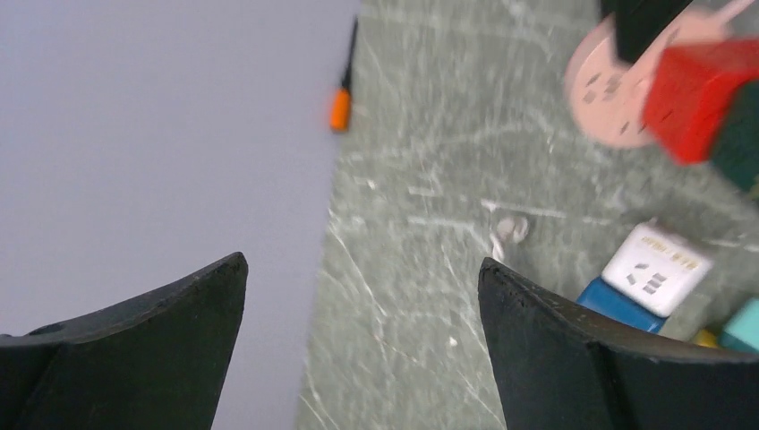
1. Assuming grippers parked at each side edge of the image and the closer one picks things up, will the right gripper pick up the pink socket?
yes
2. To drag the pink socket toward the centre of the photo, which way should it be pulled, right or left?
left
